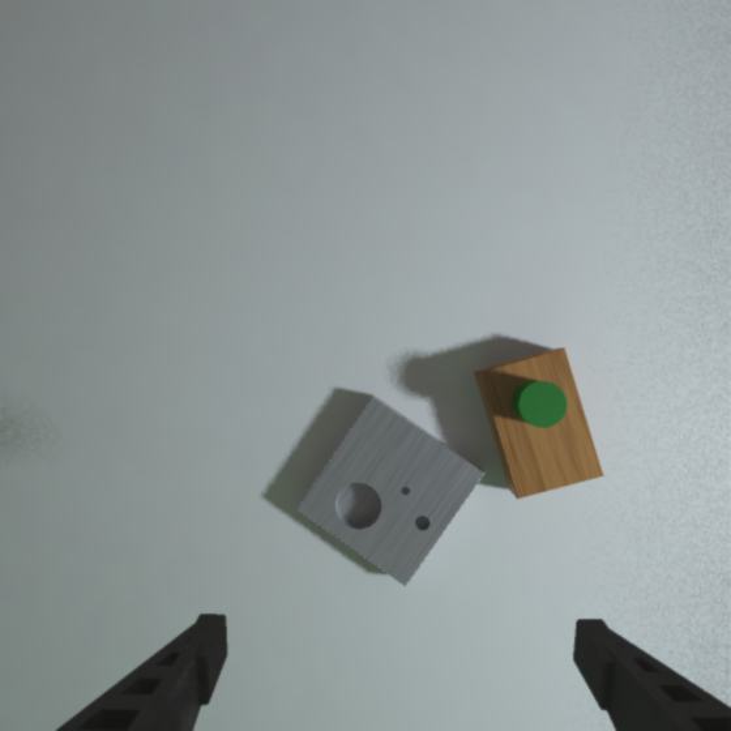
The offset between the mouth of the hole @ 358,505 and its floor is 1 centimetre.
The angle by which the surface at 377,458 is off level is 0°.
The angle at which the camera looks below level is 86°.
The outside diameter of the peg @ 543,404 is 2 centimetres.
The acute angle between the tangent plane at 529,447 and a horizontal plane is 0°.
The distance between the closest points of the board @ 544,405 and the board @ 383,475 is 1 centimetre.
